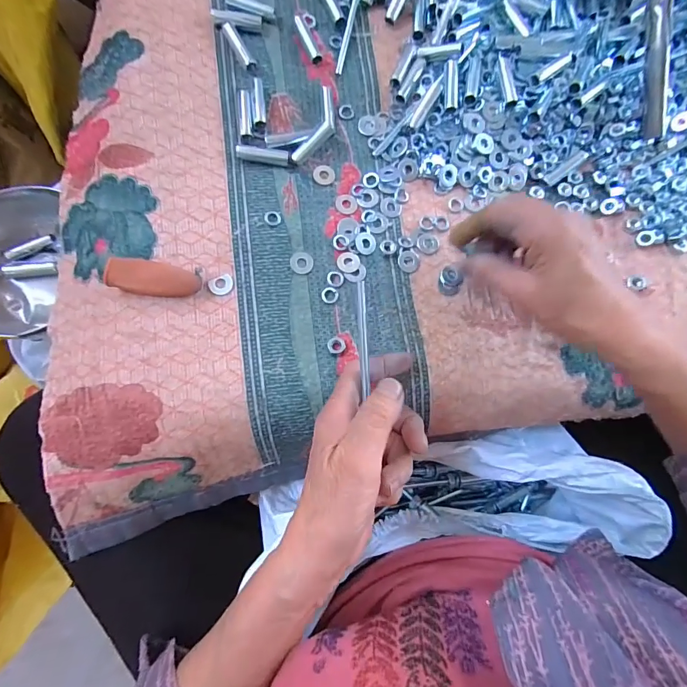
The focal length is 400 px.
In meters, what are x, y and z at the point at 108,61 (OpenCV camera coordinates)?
(-0.204, -0.244, 0.345)

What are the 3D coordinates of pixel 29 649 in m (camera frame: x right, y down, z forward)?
(-0.563, 0.548, 0.712)

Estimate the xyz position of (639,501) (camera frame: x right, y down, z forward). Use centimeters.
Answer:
(25.8, 13.8, 34.6)

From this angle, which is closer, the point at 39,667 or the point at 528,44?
the point at 528,44

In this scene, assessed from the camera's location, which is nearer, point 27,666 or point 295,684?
point 295,684

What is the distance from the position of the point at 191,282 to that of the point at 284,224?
0.293 feet

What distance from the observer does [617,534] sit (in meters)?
0.36

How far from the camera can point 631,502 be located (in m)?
0.35

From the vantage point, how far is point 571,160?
357mm

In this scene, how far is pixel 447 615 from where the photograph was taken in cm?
25.9

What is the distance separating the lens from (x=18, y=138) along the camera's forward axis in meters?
0.65

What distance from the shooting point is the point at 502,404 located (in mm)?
320

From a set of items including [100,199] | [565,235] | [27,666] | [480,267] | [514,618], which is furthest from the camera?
[27,666]

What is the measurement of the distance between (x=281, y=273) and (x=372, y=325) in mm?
85

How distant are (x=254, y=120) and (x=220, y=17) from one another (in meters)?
0.10

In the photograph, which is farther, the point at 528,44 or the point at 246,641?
the point at 528,44

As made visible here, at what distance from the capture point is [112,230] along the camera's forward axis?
319mm

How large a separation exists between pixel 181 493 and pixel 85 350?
134 mm

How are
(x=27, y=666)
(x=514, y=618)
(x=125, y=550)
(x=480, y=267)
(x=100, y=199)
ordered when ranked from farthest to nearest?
(x=27, y=666) → (x=125, y=550) → (x=100, y=199) → (x=480, y=267) → (x=514, y=618)

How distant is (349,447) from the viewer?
0.23 meters

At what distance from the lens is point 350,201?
34.1cm

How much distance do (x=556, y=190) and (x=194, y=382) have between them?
35.1cm

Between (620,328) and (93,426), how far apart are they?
1.214 feet
